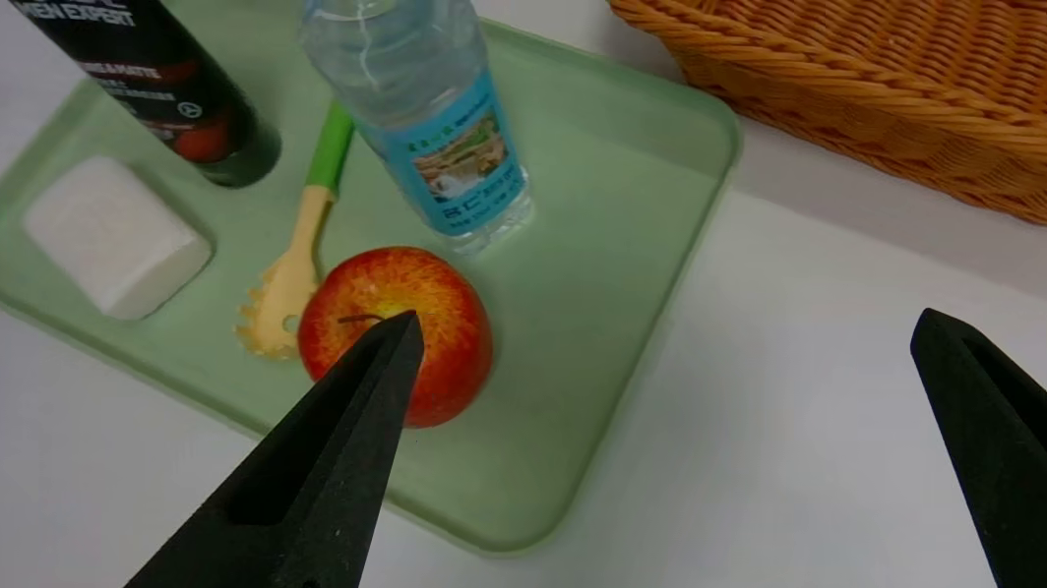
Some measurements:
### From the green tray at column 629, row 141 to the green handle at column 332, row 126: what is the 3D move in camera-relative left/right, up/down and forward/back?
Left: 16.8 cm, up: 0.9 cm, forward: 0.2 cm.

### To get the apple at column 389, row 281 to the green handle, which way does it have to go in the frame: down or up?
Up.

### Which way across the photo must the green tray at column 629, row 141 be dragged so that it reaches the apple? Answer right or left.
Left.

